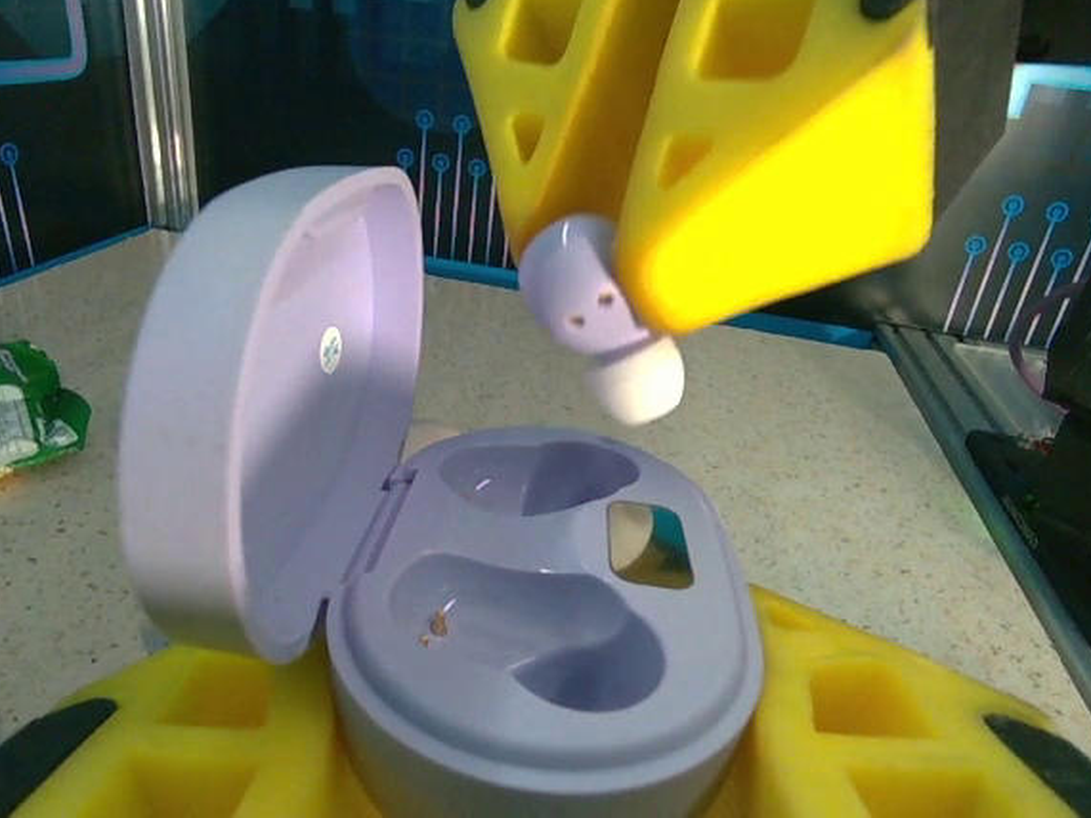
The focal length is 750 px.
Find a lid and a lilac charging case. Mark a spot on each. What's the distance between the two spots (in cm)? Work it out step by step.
Lid: pixel (278, 348), depth ≈ 7.2 cm
Lilac charging case: pixel (354, 549), depth ≈ 7.5 cm
Offset across the image ≈ 2.1 cm
Depth offset = 7.5 - 7.2 = 0.3 cm
Total distance = √(offset across the image² + depth offset²) = √(2.1² + 0.3²) = 2.1 cm
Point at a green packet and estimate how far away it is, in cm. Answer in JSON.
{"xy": [2, 417], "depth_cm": 37.6}
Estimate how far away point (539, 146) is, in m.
0.088
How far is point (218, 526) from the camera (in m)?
0.046
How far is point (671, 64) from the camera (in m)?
0.080
